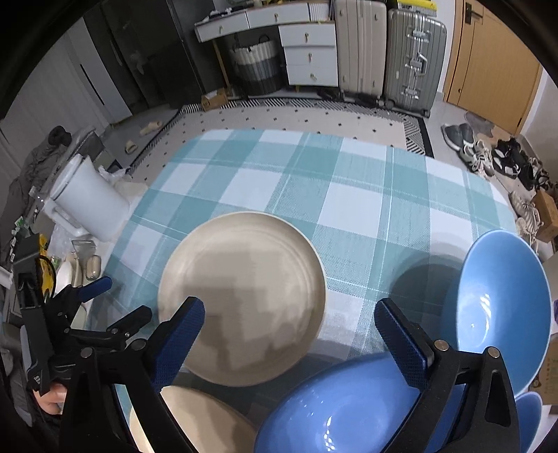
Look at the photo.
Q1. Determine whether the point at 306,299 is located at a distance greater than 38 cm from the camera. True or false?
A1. False.

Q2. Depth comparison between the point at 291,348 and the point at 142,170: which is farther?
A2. The point at 142,170.

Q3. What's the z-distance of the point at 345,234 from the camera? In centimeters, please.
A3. 24.0 cm.

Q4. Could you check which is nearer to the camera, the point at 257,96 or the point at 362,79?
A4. The point at 362,79.

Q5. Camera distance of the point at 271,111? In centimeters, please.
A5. 116.6 cm.

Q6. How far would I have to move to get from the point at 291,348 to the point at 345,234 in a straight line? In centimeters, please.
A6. 13.8 cm.

